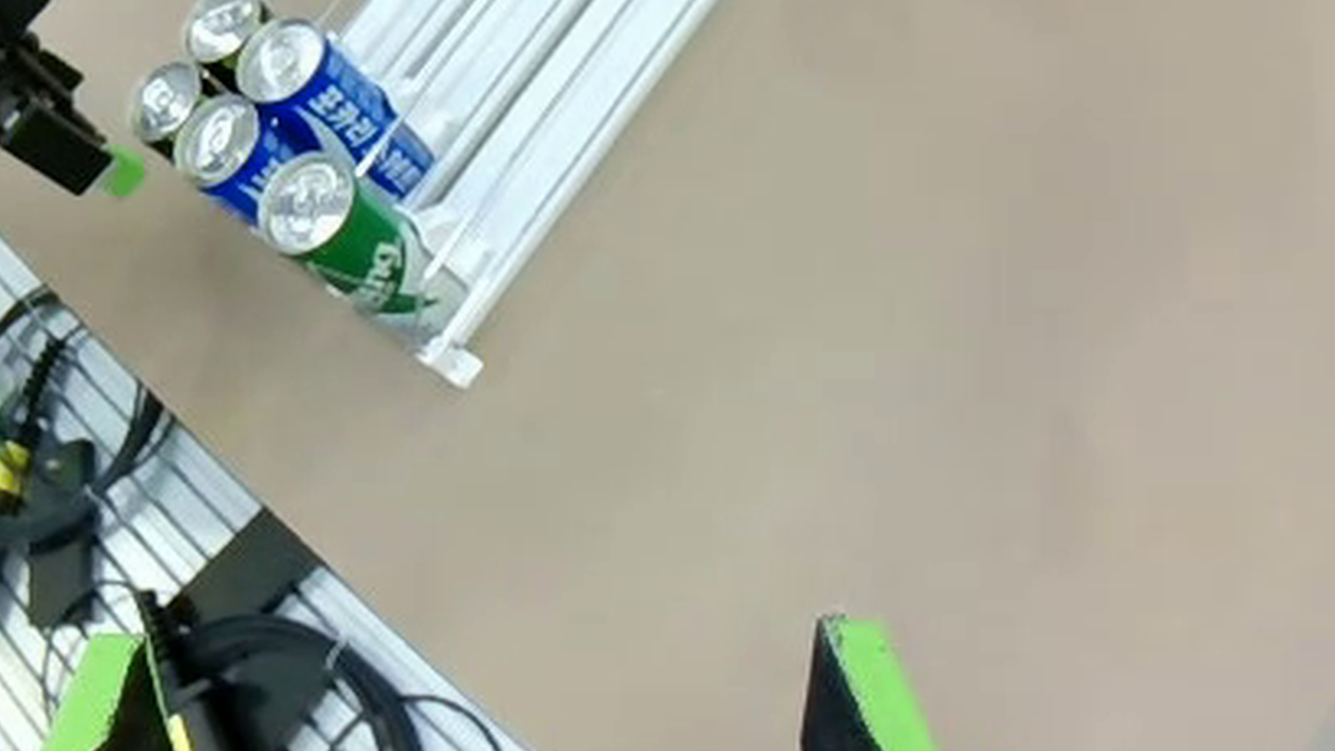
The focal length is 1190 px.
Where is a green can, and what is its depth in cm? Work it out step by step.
Pixel: (324, 217)
Edges: (327, 283), (395, 204)
Apparent size = √((395 − 327)² + (283 − 204)²) = 104 px
Actual size ≈ 5.1 cm
Depth = focal length × actual size ÷ apparent size = 1190 × 5.1 ÷ 104 = 58.4 cm
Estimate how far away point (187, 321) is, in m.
0.745
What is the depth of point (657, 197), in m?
0.646
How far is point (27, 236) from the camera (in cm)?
83.7
